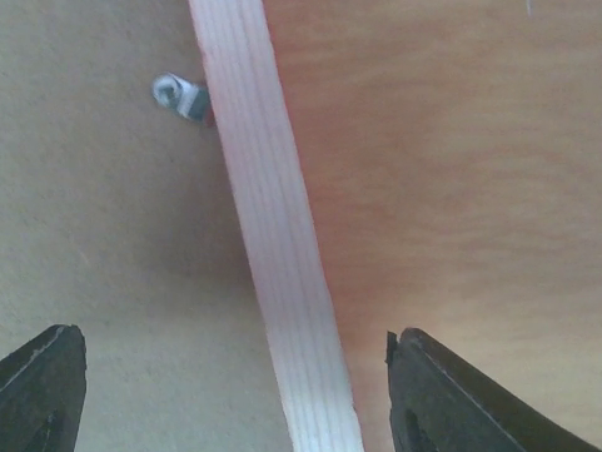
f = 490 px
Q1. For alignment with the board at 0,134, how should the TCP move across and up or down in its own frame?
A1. 62 mm left / 27 mm up

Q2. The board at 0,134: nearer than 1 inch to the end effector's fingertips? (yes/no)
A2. no

